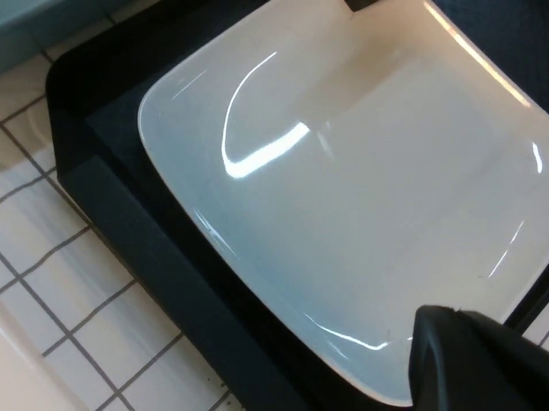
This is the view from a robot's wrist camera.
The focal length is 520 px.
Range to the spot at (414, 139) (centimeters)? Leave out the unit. 34.2
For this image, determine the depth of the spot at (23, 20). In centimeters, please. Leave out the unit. 22.6
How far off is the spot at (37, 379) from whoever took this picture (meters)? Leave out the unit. 0.256
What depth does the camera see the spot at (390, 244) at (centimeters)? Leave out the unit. 31.7
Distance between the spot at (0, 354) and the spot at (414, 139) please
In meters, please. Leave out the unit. 0.271
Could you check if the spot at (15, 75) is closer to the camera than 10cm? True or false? False.
